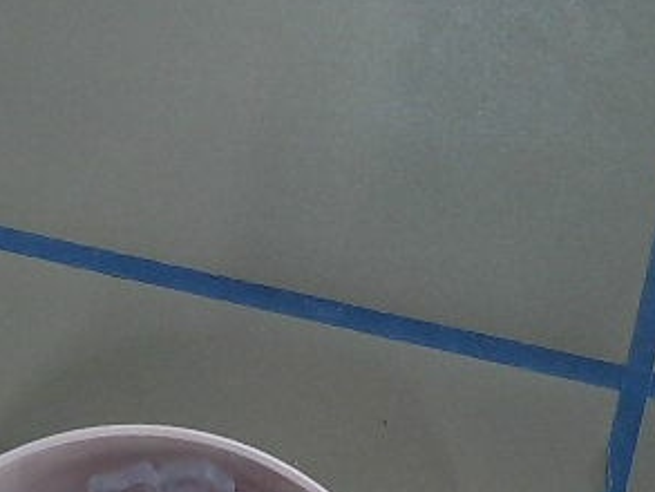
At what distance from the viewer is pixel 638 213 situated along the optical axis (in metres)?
0.421

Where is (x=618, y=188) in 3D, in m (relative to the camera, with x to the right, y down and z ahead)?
(0.114, -0.022, 0.424)

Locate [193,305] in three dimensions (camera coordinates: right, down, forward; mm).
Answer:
(-55, 24, 423)

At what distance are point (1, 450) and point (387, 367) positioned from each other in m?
0.163

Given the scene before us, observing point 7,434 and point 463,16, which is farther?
point 463,16

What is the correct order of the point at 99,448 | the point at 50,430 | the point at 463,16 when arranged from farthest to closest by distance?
the point at 463,16 > the point at 50,430 > the point at 99,448

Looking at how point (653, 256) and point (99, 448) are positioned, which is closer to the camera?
point (99, 448)

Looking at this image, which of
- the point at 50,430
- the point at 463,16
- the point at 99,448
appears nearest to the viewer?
the point at 99,448

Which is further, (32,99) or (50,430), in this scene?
(32,99)

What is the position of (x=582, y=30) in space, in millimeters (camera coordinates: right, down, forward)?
(102, -87, 439)

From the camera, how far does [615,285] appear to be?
41.5cm

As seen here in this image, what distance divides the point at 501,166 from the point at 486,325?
0.213 feet

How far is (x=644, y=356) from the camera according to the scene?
1.341ft

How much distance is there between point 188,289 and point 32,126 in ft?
0.329

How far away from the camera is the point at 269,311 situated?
0.420 meters

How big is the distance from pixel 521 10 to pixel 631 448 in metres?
0.182

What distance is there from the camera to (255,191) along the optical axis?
0.432m

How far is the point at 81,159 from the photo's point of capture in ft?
1.441

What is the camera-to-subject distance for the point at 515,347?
412 mm

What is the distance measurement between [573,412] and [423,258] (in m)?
0.084

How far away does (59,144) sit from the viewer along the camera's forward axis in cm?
44.1

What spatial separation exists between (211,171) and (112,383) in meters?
0.098

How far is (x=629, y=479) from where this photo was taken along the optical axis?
0.399 metres
